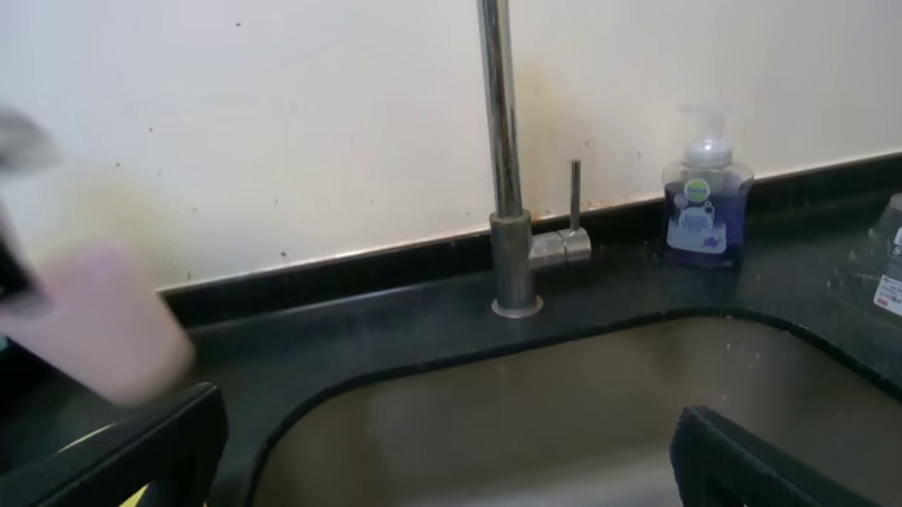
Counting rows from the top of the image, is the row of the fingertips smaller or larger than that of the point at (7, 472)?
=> Smaller
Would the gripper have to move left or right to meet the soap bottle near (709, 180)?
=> Right
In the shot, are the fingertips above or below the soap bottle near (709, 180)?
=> Below
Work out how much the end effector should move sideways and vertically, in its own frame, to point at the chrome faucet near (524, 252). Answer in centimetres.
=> Right: 6.2 centimetres; down: 11.7 centimetres
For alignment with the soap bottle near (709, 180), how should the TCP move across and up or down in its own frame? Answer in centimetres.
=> Right: 24.8 centimetres; down: 7.1 centimetres
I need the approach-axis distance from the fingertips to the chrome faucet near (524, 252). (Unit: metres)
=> 0.301 metres
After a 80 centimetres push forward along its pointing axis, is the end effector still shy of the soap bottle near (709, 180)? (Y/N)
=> N
